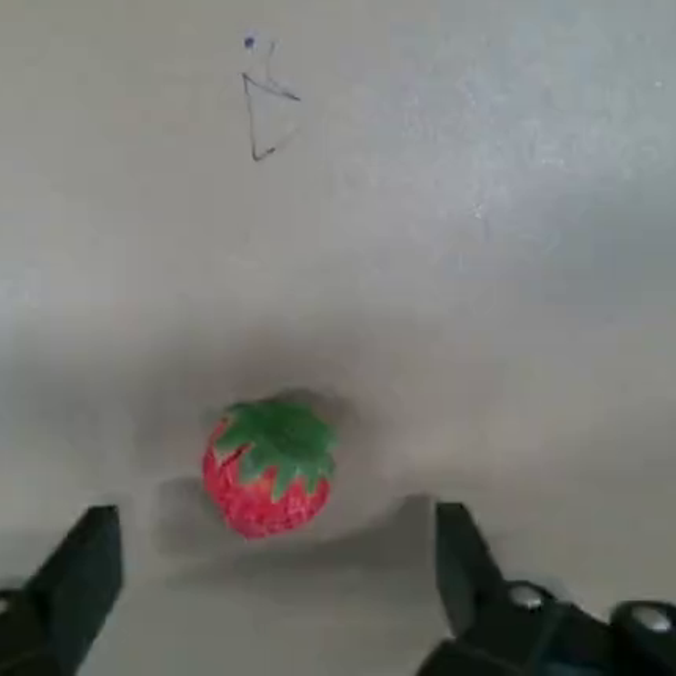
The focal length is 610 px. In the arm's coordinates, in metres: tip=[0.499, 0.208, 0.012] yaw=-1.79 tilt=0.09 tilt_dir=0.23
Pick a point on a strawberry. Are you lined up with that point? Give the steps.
Strawberry: pixel (268, 462)
Going straight down, the gripper lands at: (283, 514)
Offset right in the picture ≈ -0.002 m
Offset up in the picture ≈ 0.019 m
Picture right, in the arm's axes = (cos(yaw), sin(yaw)) = (cos(-1.79), sin(-1.79)) = (-0.217, -0.976)
Picture up, in the arm's axes = (-sin(yaw), cos(yaw)) = (0.976, -0.217)
Move = offset right × picture right + offset up × picture up = -0.002 × (-0.217, -0.976) + 0.019 × (0.976, -0.217) = (0.019, -0.002) m
New position = tip + move = (0.499, 0.208) + (0.019, -0.002) = (0.518, 0.206) m
Distance to move = √(0.019² + (-0.002)²) = 0.019 m
Lined up (within 0.02 m)? 0.019 < 0.02, so yes
